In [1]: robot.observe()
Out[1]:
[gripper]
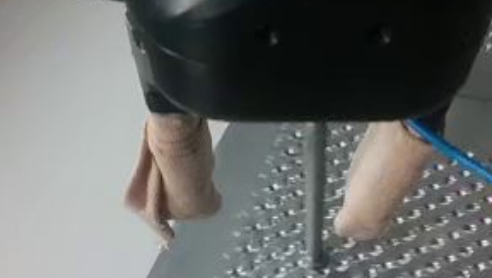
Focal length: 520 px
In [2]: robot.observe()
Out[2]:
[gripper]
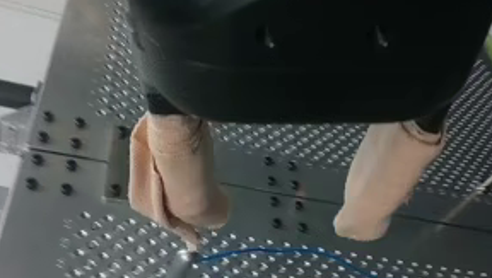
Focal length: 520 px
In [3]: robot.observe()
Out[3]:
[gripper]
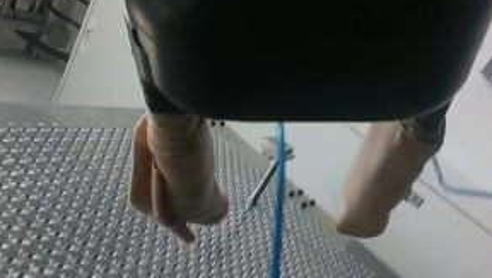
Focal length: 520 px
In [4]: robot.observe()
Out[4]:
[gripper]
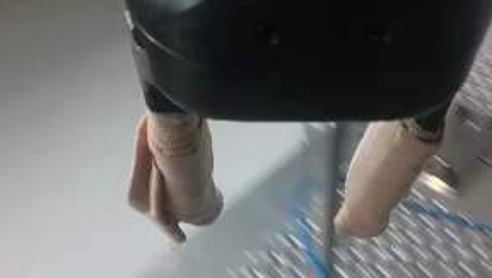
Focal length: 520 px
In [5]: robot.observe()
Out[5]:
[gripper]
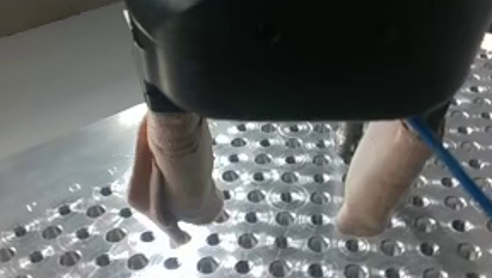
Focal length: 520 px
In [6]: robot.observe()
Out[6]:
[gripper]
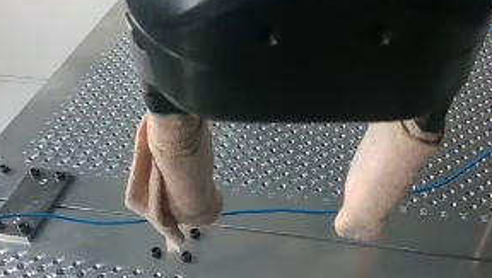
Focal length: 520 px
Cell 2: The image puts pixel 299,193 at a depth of 0.588 m.
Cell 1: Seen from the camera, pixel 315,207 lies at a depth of 0.316 m.
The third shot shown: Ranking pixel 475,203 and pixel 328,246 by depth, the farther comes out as pixel 475,203.
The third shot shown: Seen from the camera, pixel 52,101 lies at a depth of 2.105 m.
